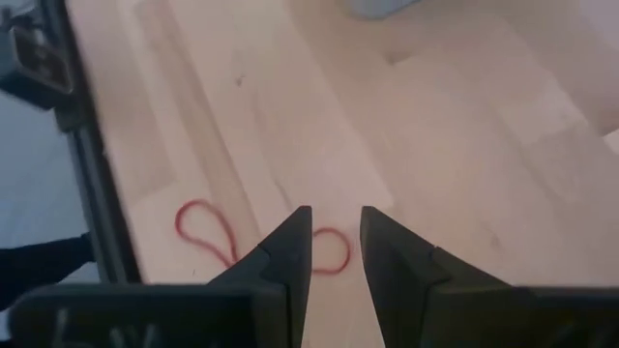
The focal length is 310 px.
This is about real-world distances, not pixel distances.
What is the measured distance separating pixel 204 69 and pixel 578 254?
0.296m

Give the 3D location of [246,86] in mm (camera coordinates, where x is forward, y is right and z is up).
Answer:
(253, -50, 70)

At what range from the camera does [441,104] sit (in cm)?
22.7

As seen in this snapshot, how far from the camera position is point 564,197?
199 mm

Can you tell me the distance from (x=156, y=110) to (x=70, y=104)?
74 millimetres

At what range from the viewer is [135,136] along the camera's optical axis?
255 mm

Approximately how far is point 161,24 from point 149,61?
3.8cm

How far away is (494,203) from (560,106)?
84 mm

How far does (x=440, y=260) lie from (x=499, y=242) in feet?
0.530

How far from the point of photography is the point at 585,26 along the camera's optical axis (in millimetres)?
226

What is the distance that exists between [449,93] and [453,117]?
0.019 meters

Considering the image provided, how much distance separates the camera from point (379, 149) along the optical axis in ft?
0.737

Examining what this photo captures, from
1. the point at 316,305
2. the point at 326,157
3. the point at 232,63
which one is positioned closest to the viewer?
the point at 316,305

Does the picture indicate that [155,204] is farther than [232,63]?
No

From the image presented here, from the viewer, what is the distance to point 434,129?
22.3cm

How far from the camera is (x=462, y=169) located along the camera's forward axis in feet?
0.699

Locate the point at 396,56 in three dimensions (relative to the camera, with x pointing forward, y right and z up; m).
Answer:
(0.242, 0.068, 0.091)

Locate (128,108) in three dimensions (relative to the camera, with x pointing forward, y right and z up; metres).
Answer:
(0.263, -0.151, 0.054)

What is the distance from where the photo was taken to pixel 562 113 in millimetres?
213

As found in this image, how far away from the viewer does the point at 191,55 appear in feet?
0.880

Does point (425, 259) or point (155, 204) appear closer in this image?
point (425, 259)

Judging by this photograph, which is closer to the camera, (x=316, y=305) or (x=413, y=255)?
(x=413, y=255)

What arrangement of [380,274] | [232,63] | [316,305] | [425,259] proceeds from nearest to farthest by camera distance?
[425,259] → [380,274] → [316,305] → [232,63]
